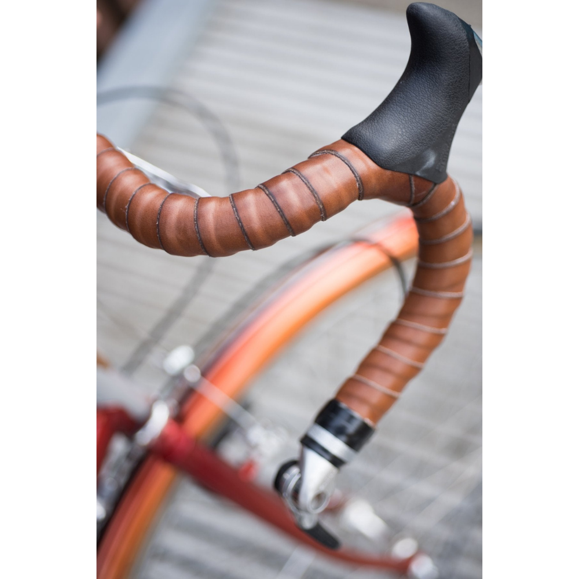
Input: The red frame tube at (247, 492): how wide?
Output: 2.5 cm
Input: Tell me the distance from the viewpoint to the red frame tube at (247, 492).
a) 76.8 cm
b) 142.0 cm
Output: a
